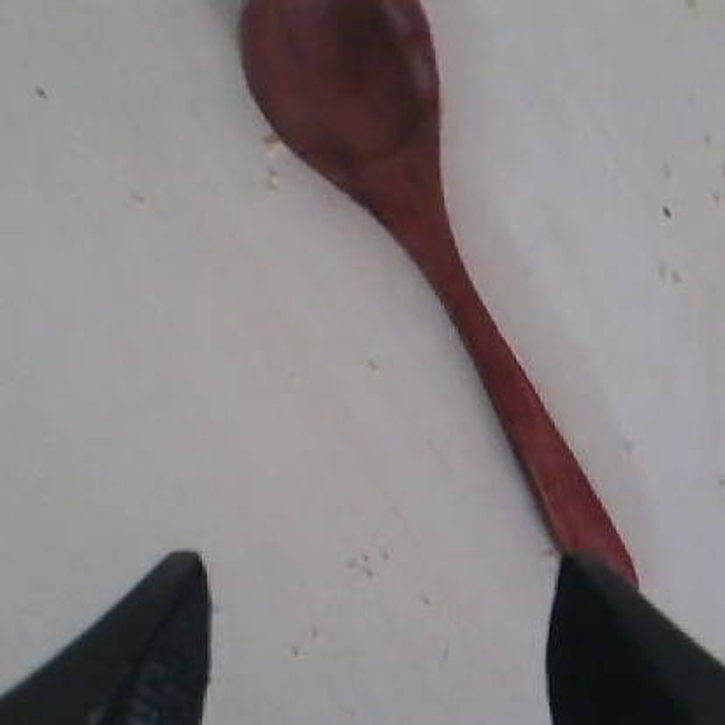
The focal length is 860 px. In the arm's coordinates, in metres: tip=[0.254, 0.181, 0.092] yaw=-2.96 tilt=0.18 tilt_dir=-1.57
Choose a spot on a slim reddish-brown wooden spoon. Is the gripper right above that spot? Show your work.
Slim reddish-brown wooden spoon: at (341, 71)
Spot straight below the gripper: (368, 440)
Error right in the image: about -0.007 m
Error up in the image: about 0.088 m
Image right, in the arm's axes = (cos(yaw), sin(yaw)) = (cos(-2.96), sin(-2.96)) = (-0.984, -0.181)
Image up, in the arm's axes = (-sin(yaw), cos(yaw)) = (0.181, -0.984)
Move = error right * image right + error up * image up = -0.007 * (-0.984, -0.181) + 0.088 * (0.181, -0.984) = (0.023, -0.085) m
New position = tip + move = (0.254, 0.181) + (0.023, -0.085) = (0.277, 0.096) m
Distance to move = sqrt(0.023^2 + (-0.085)^2) = 0.088 m
Lined up (within 0.02 m)? 0.088 >= 0.02, so no
